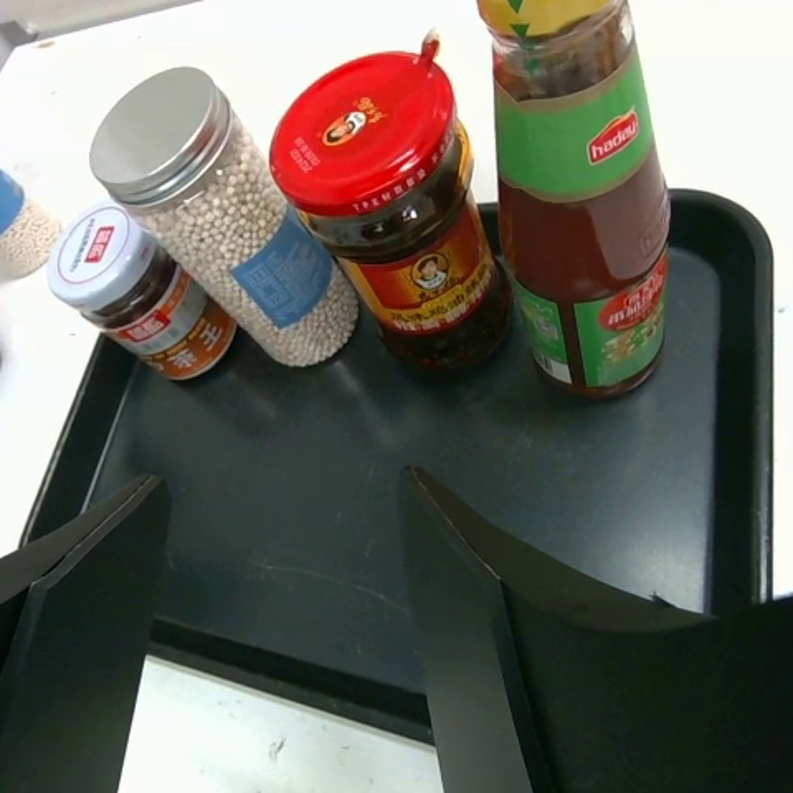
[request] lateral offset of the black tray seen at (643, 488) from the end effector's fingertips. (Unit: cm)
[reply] 14.1 cm right
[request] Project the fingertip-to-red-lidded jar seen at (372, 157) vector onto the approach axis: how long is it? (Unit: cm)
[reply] 11.0 cm
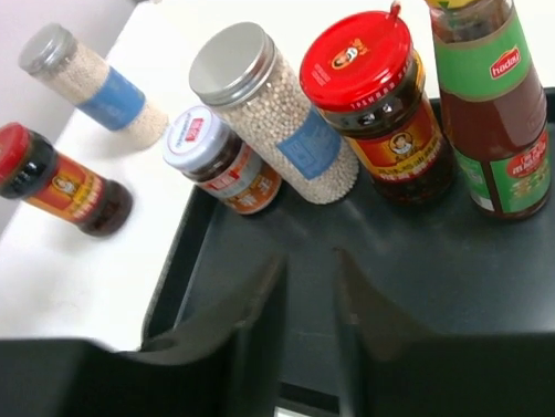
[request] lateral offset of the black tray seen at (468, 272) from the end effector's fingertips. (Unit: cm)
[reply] 10.3 cm right
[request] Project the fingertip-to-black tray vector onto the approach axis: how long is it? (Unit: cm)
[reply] 7.1 cm
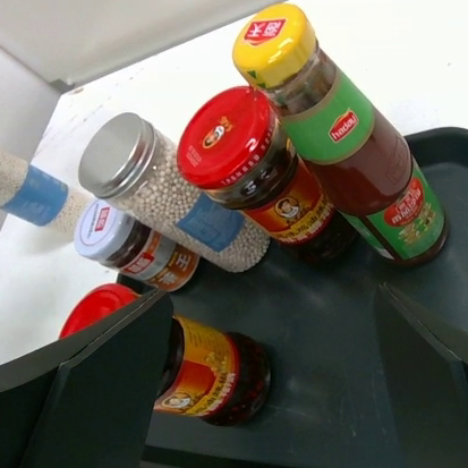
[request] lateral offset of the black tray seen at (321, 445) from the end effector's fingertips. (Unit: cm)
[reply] 2.7 cm right
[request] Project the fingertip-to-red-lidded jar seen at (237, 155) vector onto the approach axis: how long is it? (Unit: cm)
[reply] 10.4 cm
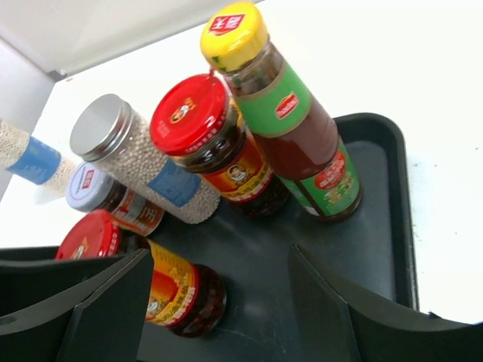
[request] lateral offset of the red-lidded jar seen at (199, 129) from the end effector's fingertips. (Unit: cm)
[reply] 1.5 cm left
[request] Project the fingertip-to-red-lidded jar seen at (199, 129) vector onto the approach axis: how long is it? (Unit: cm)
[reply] 10.3 cm
